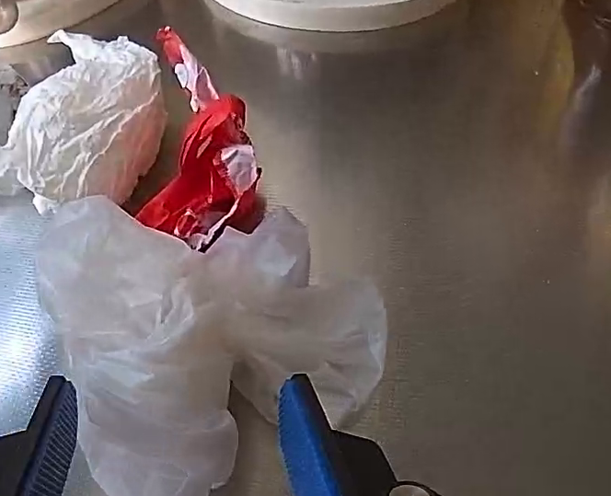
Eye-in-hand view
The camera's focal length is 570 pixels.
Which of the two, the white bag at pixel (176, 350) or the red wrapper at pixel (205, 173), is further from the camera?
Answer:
The more distant is the red wrapper.
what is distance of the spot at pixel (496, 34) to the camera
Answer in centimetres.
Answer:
It's 23.7 centimetres away.
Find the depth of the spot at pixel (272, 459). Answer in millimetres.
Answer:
Maybe 153 millimetres.
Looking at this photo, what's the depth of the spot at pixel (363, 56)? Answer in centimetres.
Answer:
It's about 23.2 centimetres away.
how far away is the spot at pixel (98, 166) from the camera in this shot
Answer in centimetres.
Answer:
Maybe 16.8 centimetres.
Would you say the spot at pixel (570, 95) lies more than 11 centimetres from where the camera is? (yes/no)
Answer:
Yes.
